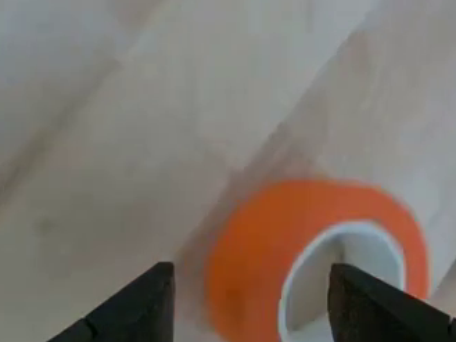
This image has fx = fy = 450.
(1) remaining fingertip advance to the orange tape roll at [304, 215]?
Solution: 0.01 m
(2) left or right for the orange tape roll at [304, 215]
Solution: right
